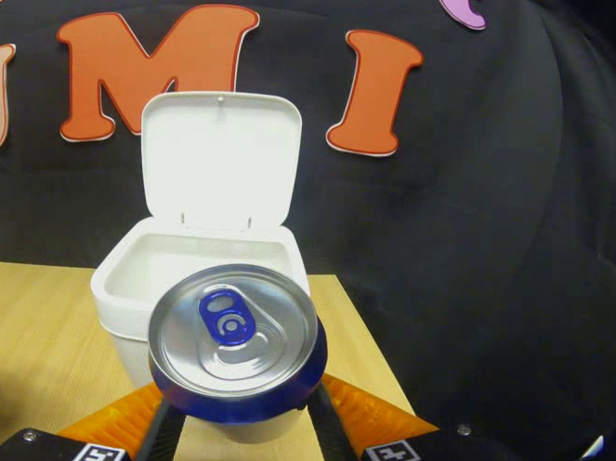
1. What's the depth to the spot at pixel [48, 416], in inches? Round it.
8
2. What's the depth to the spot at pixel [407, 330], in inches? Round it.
30
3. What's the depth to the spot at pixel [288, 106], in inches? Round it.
12
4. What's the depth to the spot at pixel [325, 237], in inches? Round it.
27
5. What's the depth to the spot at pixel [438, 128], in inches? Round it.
22
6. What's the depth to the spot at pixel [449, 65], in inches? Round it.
18
